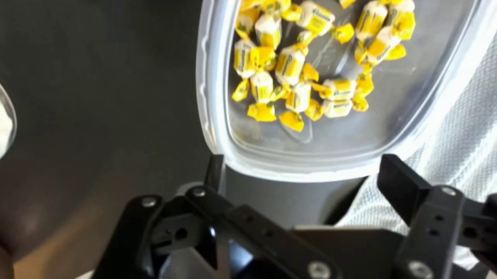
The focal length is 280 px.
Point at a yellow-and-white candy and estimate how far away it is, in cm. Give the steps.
Pixel: (268, 24)
Edges: (255, 31), (281, 31)
Apparent span = 281 - 255 = 26 px
True span ≈ 1.6 cm
Distance from the camera = focal length × true span / apparent span = 280 × 1.6 / 26 = 17.2 cm
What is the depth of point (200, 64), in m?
0.142
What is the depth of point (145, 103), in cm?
20.0
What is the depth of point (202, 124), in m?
0.164
